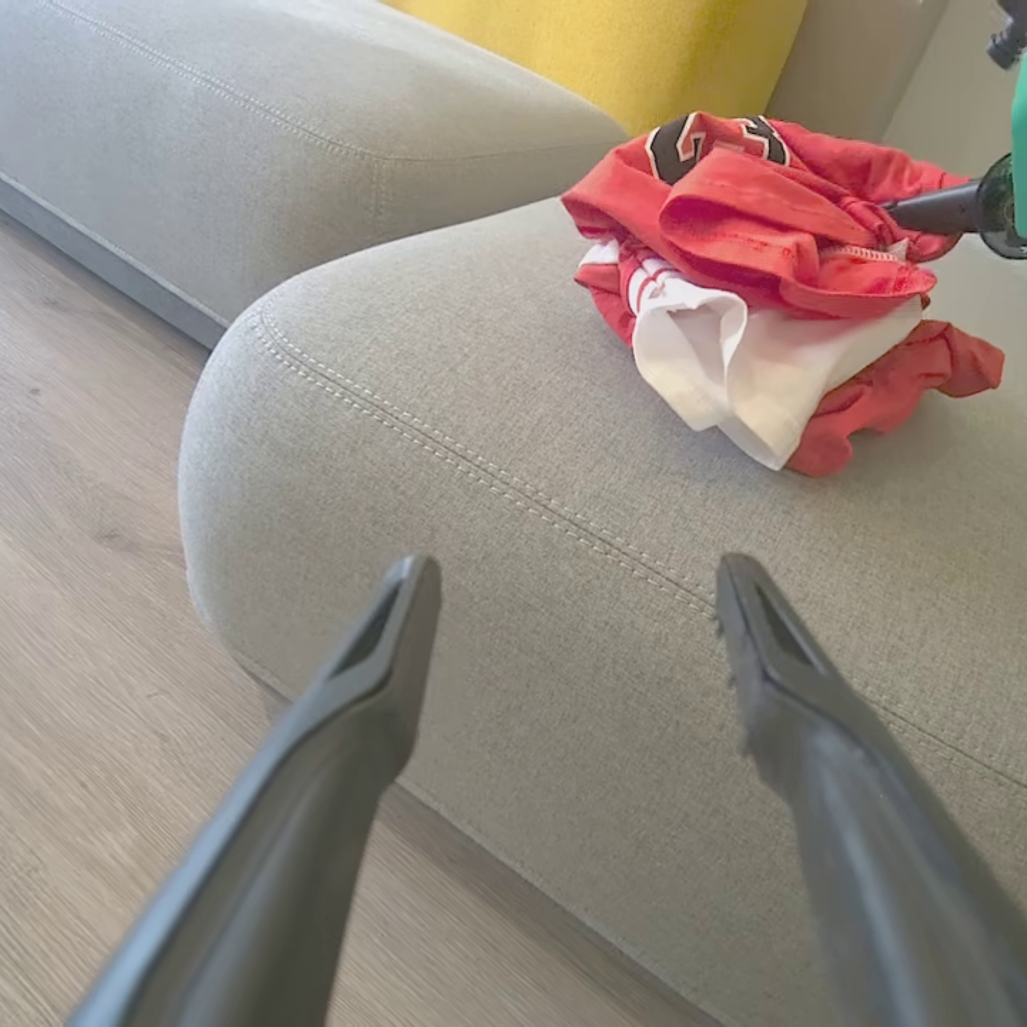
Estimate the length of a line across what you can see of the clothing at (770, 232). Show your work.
Real size ≈ 17.5 cm
Edges: (708, 115), (875, 430)
Apparent size = √((875 - 708)² + (430 - 115)²) = 357 px
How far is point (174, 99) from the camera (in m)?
0.635
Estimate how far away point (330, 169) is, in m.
0.607
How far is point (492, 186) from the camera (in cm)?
70.7
